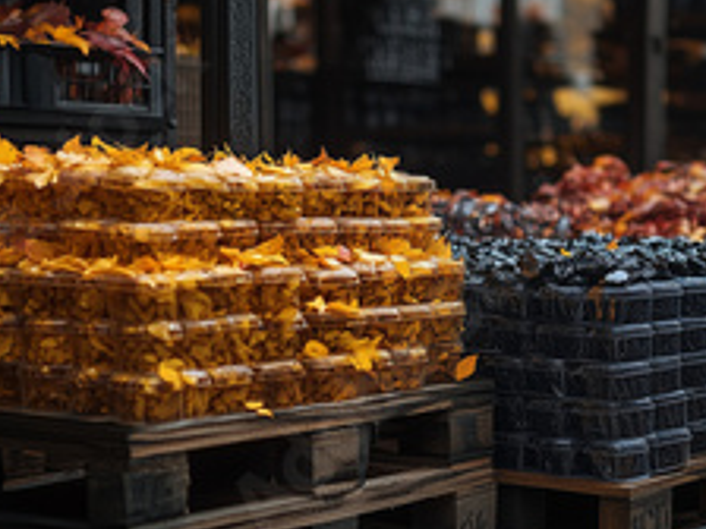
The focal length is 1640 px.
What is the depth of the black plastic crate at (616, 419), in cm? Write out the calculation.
Opposite edges: (570, 420), (653, 418)
True size ≈ 28.6 cm
Size in pixels = √((653 - 570)² + (420 - 418)²) = 83 px
Depth = focal length · true size / size in pixels = 1640 · 28.6 / 83 = 565.1 cm
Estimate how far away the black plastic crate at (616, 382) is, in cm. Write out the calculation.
Opposite edges: (567, 381), (655, 379)
True size ≈ 30.3 cm
Size in pixels = √((655 - 567)² + (381 - 379)²) = 88 px
Depth = focal length · true size / size in pixels = 1640 · 30.3 / 88 = 564.7 cm
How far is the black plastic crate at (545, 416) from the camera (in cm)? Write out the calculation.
Opposite edges: (525, 415), (570, 415)
True size ≈ 15.8 cm
Size in pixels = 570 - 525 = 45 px
Depth = focal length · true size / size in pixels = 1640 · 15.8 / 45 = 575.8 cm
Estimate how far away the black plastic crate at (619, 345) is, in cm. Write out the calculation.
Opposite edges: (586, 342), (652, 342)
True size ≈ 22.9 cm
Size in pixels = 652 - 586 = 66 px
Depth = focal length · true size / size in pixels = 1640 · 22.9 / 66 = 569.0 cm
